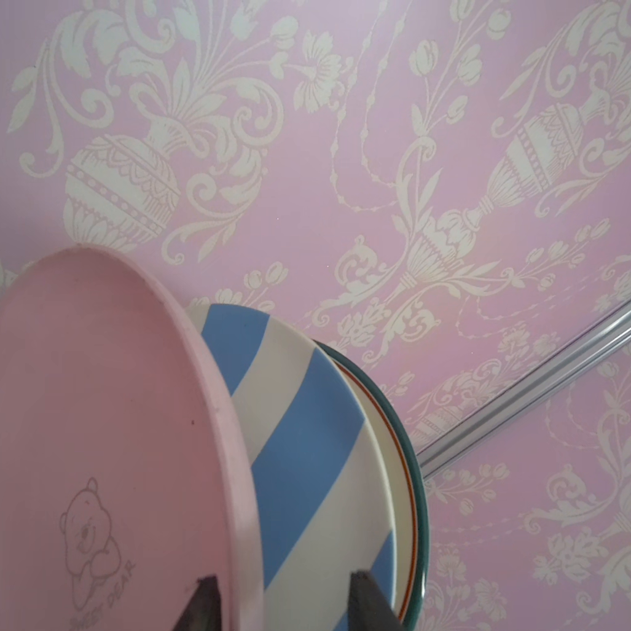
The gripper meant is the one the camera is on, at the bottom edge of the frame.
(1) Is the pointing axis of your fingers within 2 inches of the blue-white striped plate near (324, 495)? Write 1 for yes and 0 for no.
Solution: 1
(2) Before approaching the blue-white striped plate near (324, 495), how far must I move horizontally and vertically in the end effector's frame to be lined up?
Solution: right by 1.6 centimeters, then down by 3.1 centimeters
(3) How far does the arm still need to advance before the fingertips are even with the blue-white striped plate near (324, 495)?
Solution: 6.3 centimeters
